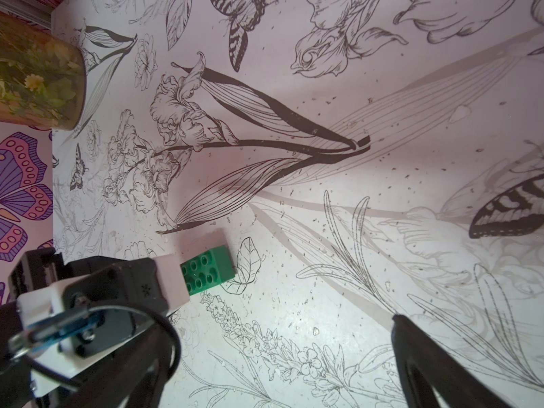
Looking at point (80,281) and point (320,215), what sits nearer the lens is point (80,281).
